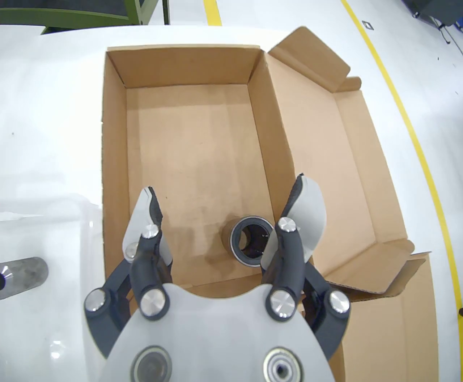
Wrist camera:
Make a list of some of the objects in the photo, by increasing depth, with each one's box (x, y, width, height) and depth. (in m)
1. gray metal part: [100, 284, 234, 98]; 0.049 m
2. gray metal part: [261, 176, 66, 94]; 0.090 m
3. gray metal part: [229, 216, 44, 51]; 0.174 m
4. black metal cylinder: [221, 216, 52, 51]; 0.243 m
5. open cardboard box: [102, 27, 312, 272]; 0.274 m

